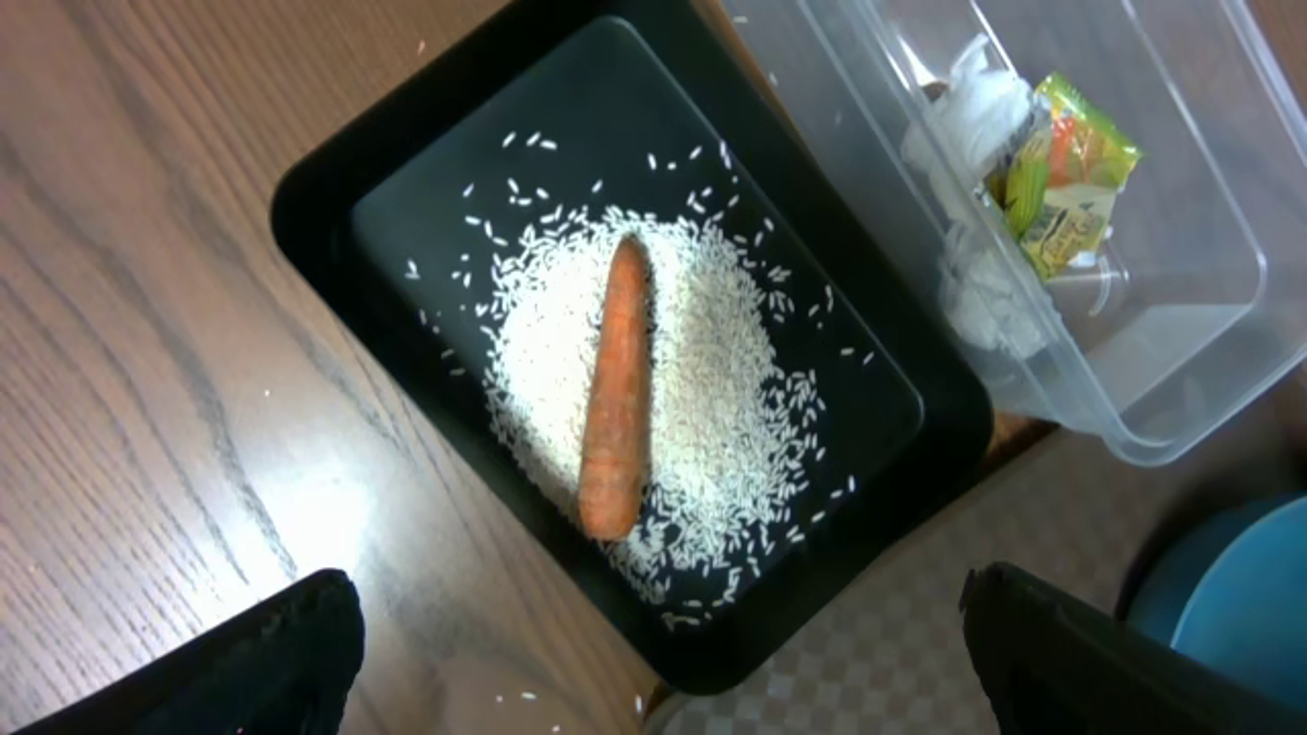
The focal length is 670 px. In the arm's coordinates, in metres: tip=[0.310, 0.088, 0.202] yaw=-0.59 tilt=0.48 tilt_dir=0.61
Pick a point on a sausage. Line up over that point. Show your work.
Sausage: at (615, 388)
Going straight down, the gripper lands at: (571, 438)
Offset right in the image ≈ 0.017 m
Offset up in the image ≈ 0.023 m
Image right, in the arm's axes = (cos(yaw), sin(yaw)) = (cos(-0.59), sin(-0.59)) = (0.831, -0.556)
Image up, in the arm's axes = (-sin(yaw), cos(yaw)) = (0.556, 0.831)
Move = offset right × image right + offset up × image up = 0.017 × (0.831, -0.556) + 0.023 × (0.556, 0.831) = (0.027, 0.010) m
New position = tip + move = (0.310, 0.088) + (0.027, 0.010) = (0.337, 0.098) m
Distance to move = √(0.027² + 0.010²) = 0.029 m
Lined up before moving (within 0.02 m)? 0.029 ≥ 0.02, so no
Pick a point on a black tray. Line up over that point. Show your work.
Black tray: at (409, 154)
Going straight down, the gripper lands at: (571, 438)
Offset right in the image ≈ -0.070 m
Offset up in the image ≈ 0.123 m
Image right, in the arm's axes = (cos(yaw), sin(yaw)) = (cos(-0.59), sin(-0.59)) = (0.831, -0.556)
Image up, in the arm's axes = (-sin(yaw), cos(yaw)) = (0.556, 0.831)
Move = offset right × image right + offset up × image up = -0.070 × (0.831, -0.556) + 0.123 × (0.556, 0.831) = (0.010, 0.141) m
New position = tip + move = (0.310, 0.088) + (0.010, 0.141) = (0.320, 0.229) m
Distance to move = √(0.010² + 0.141²) = 0.141 m
Lined up before moving (within 0.02 m)? 0.141 ≥ 0.02, so no
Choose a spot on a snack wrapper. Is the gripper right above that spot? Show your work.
Snack wrapper: at (1062, 174)
Going straight down, the gripper lands at: (571, 438)
Offset right in the image ≈ 0.199 m
Offset up in the image ≈ 0.114 m
Image right, in the arm's axes = (cos(yaw), sin(yaw)) = (cos(-0.59), sin(-0.59)) = (0.831, -0.556)
Image up, in the arm's axes = (-sin(yaw), cos(yaw)) = (0.556, 0.831)
Move = offset right × image right + offset up × image up = 0.199 × (0.831, -0.556) + 0.114 × (0.556, 0.831) = (0.229, -0.016) m
New position = tip + move = (0.310, 0.088) + (0.229, -0.016) = (0.539, 0.072) m
Distance to move = √(0.229² + (-0.016)²) = 0.230 m
Lined up (within 0.02 m)? 0.230 ≥ 0.02, so no
